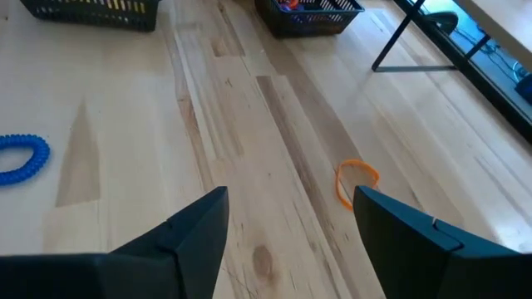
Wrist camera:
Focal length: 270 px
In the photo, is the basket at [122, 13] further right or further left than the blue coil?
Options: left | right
right

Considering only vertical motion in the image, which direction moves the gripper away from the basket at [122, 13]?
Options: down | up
down

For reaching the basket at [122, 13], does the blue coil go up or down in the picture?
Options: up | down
up

